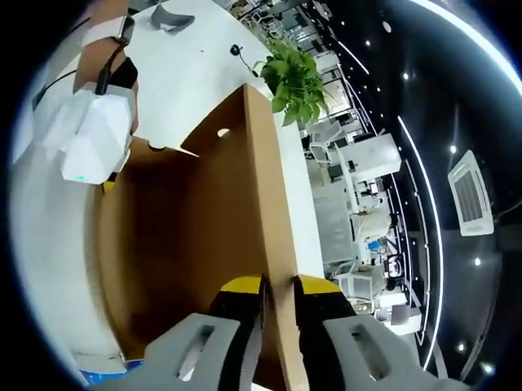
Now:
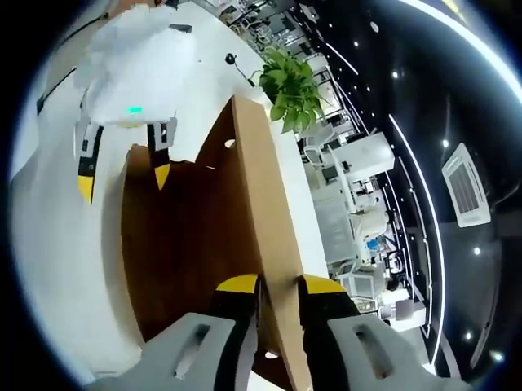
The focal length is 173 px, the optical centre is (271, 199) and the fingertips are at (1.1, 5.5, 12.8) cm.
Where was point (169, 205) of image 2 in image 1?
[154, 193]
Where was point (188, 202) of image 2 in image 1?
[173, 191]
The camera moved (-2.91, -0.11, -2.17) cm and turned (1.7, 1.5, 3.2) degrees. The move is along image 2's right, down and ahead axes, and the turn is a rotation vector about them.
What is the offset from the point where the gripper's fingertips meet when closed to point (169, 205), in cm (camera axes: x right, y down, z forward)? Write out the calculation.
In image 1: (154, 193)
Lens distortion: too large to triangulate
Depth ≈ 27.4 cm
Right of the camera ≈ -18.6 cm
Down from the camera ≈ 1.1 cm
Offset = (right, down, depth) - fingertips = (-18.6, 1.1, 27.4) - (1.1, 5.5, 12.8) = (-19.7, -4.4, 14.6) cm
Between the fingers? no
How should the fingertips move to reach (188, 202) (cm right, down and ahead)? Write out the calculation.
In image 1: (173, 191)
Lens distortion: too large to triangulate
Depth ≈ 28.9 cm
Right of the camera ≈ -15.1 cm
Down from the camera ≈ 0.5 cm
Offset = (right, down, depth) - fingertips = (-15.1, 0.5, 28.9) - (1.1, 5.5, 12.8) = (-16.2, -5.0, 16.1) cm
Between the fingers? no
